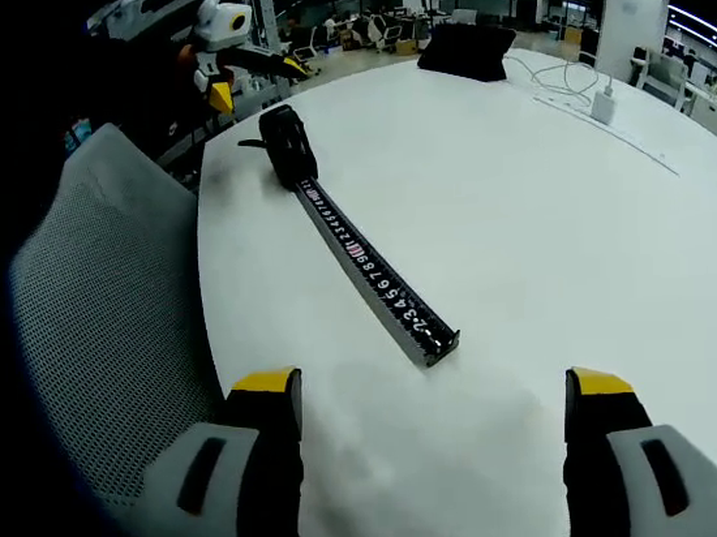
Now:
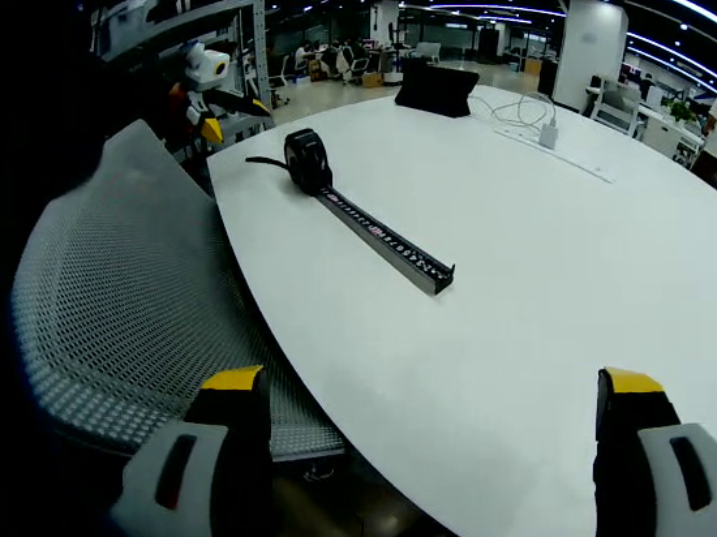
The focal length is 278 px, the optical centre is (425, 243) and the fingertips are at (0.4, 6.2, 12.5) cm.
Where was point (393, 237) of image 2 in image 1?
[371, 257]
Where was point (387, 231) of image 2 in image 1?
[367, 247]
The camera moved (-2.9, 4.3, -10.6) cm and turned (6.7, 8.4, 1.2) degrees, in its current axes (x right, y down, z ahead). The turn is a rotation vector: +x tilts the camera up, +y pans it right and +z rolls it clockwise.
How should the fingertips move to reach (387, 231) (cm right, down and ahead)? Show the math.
Same point in image 1: (367, 247)
Lens distortion: small
Corrected for the turn = (367, 247) rotated by (-6.7, -8.4, -1.2) degrees = (322, 282)
Parallax in x = 322 - 387 = -65 px
Pixels from centre = 322 - 425 = -103 px
Depth = (focal length × move right - pixels from centre × move ahead) / parallax = (278 × (-2.9) - (-103) × (-10.6)) / (-65) = (-806.2 - 1091.8) / (-65) = -1898 / (-65) = 29.2 cm
Right of the camera = (x - centre x) × depth / focal length = (387 - 425) × 29.2 / 278 = -4.0 cm
Down from the camera = (y - centre y) × depth / focal length = (231 - 243) × 29.2 / 278 = -1.3 cm
Offset = (right, down, depth) - fingertips = (-4.0, -1.3, 29.2) - (0.4, 6.2, 12.5) = (-4.4, -7.5, 16.7) cm
Between the fingers? no
